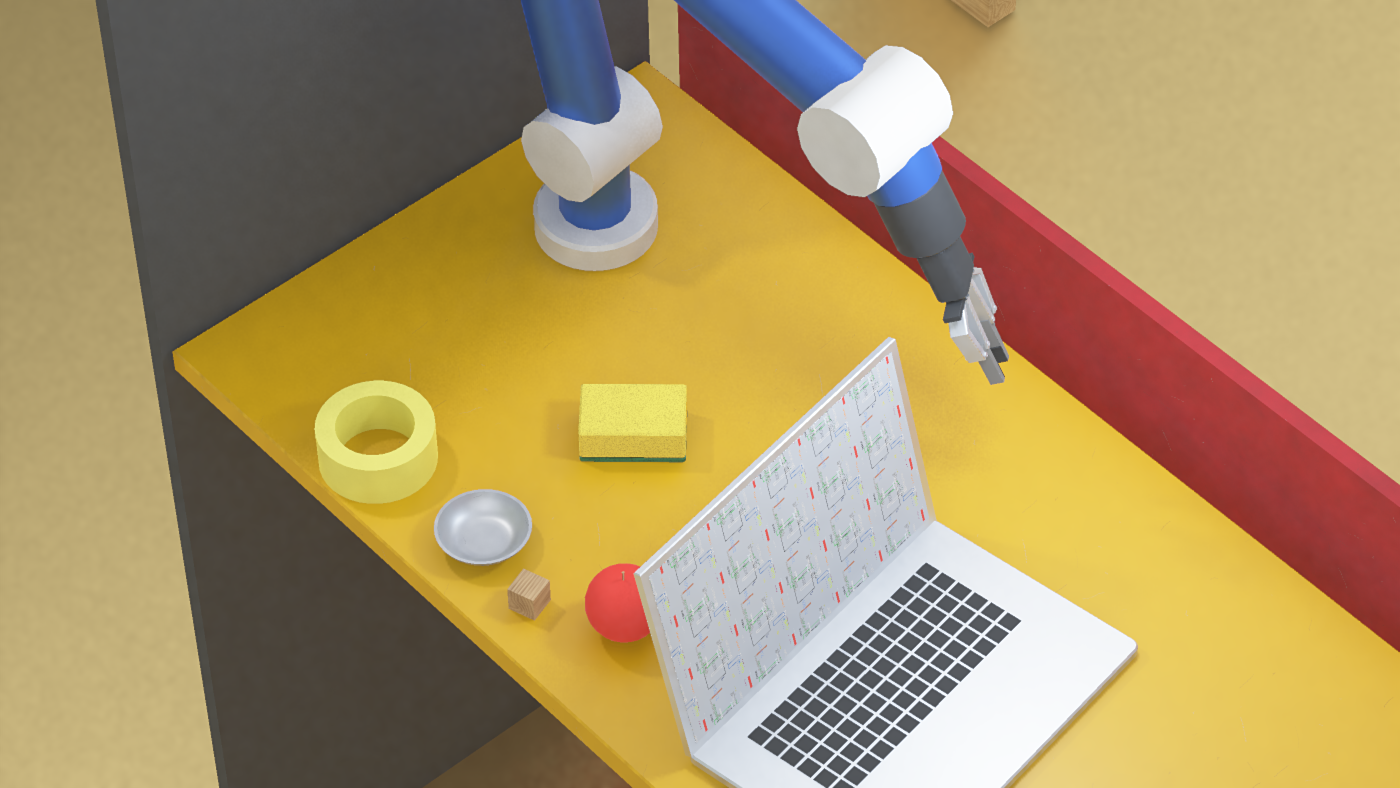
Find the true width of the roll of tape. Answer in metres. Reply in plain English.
About 0.11 m, judging by the image.

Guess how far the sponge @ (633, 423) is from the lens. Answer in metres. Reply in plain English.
Close to 4.20 m.

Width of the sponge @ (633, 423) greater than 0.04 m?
yes

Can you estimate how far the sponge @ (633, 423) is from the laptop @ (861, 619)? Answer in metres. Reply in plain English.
Around 0.31 m, point to point.

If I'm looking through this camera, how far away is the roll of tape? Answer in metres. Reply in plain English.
The camera is 4.16 m from the roll of tape.

